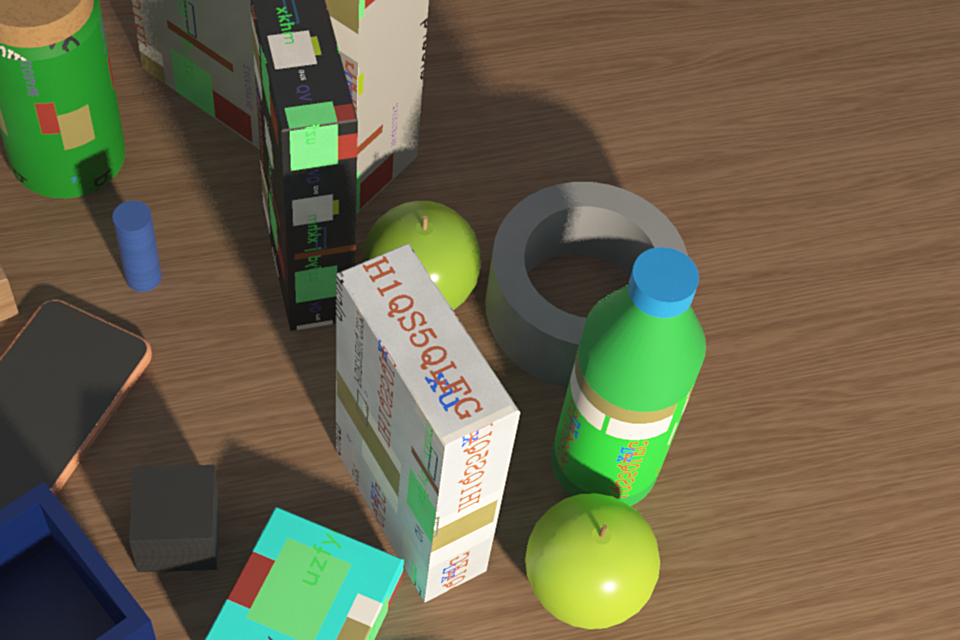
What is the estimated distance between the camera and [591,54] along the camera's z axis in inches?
39.86

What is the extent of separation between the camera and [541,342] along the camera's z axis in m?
0.848

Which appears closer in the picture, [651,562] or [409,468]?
[409,468]

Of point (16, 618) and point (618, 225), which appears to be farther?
point (618, 225)

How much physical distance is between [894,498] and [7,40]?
21.08 inches

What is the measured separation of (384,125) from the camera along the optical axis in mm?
887

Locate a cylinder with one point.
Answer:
(137, 245)

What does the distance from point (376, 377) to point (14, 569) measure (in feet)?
0.754

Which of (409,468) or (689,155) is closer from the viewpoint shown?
(409,468)

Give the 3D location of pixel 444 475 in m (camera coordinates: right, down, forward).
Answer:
(-0.016, 0.068, 0.678)

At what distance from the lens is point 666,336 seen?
0.712 meters

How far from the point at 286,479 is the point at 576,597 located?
0.176 metres

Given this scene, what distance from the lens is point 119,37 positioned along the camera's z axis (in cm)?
98.8

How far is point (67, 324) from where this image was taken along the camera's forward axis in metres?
0.863

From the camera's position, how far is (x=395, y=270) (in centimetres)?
69.9

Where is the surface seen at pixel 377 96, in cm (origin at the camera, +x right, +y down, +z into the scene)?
(-5.7, -12.4, 85.6)

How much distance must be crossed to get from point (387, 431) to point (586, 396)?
102mm

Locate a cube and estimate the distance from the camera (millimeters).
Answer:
[174,518], 771 millimeters

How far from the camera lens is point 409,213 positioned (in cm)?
85.9
